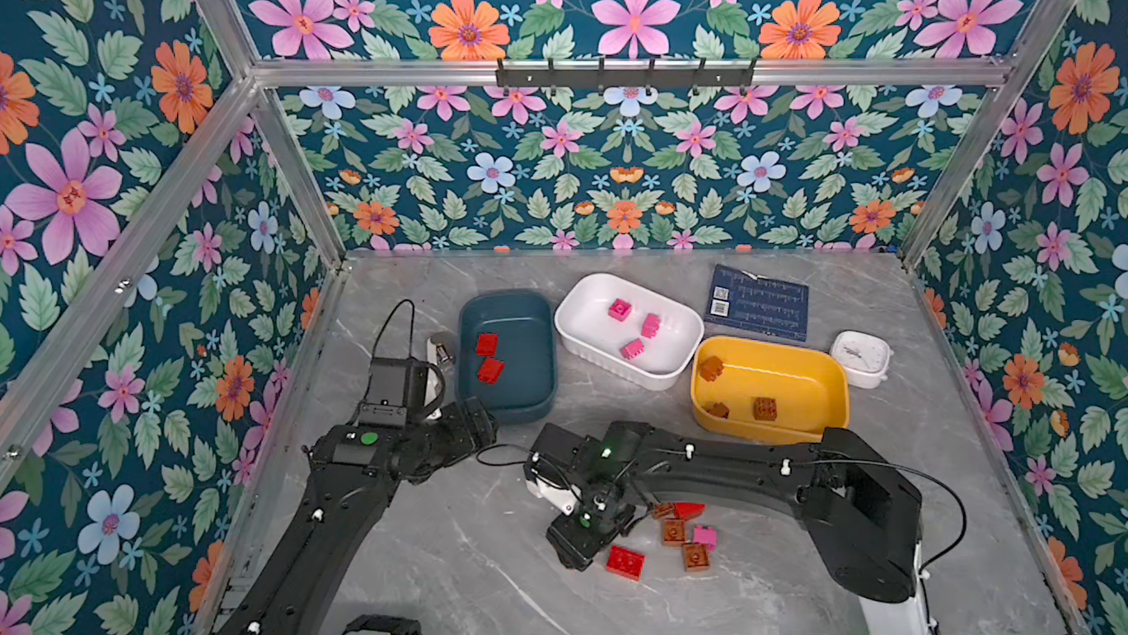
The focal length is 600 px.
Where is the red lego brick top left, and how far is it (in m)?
(490, 373), 1.034 m
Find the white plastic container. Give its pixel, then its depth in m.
(659, 355), 1.064 m
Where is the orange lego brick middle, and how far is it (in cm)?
(673, 533), 86.4 cm
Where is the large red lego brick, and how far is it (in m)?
(622, 562), 0.839 m
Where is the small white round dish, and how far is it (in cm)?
(865, 358), 102.4 cm
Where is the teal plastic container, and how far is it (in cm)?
(526, 372), 103.4 cm
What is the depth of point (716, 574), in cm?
84.0
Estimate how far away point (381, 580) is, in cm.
83.6
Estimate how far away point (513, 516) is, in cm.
89.2
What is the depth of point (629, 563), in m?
0.840
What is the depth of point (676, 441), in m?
0.597
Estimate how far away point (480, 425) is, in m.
0.750
